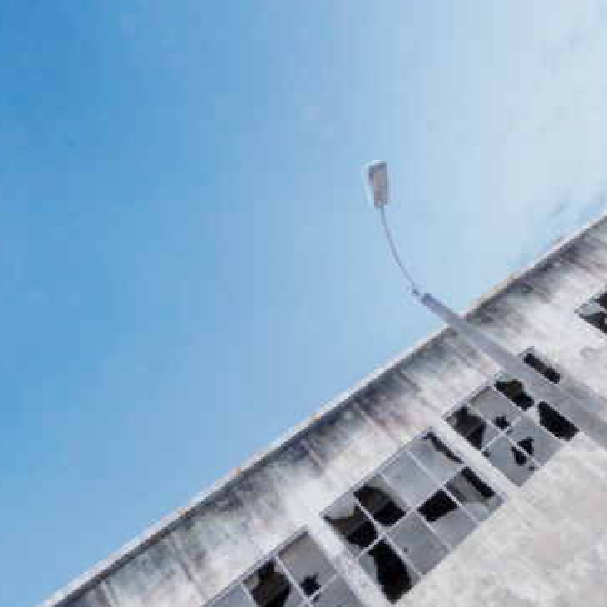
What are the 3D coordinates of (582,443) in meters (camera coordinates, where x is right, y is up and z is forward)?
(7.11, -3.58, 12.73)

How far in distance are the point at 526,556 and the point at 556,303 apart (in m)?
8.04

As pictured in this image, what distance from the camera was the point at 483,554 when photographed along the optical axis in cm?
1122

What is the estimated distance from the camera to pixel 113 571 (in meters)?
12.0

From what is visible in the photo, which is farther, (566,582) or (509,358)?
(566,582)

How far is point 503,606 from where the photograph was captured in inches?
412

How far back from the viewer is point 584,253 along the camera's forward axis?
17.4m

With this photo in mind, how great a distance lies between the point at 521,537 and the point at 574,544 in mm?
1154

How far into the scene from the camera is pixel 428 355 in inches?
600

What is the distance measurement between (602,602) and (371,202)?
31.3 ft

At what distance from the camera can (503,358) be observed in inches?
372

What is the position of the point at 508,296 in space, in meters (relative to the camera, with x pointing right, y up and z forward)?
(6.56, 0.14, 16.47)

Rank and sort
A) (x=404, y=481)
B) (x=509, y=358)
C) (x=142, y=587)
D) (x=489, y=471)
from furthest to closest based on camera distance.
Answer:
(x=404, y=481) > (x=489, y=471) > (x=142, y=587) > (x=509, y=358)

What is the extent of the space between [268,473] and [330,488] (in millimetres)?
1620

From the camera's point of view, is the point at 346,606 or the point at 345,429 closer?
the point at 345,429

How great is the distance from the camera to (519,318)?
15.8 m

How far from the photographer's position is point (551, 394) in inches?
346

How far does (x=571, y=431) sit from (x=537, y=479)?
19.8 metres

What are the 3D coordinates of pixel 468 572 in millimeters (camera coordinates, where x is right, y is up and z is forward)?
(3613, -5916, 11006)

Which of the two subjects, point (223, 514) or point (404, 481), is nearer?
point (223, 514)

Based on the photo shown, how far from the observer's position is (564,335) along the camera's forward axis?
15.2 m

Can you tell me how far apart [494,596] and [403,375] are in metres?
6.04

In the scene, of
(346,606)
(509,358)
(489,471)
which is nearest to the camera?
(509,358)
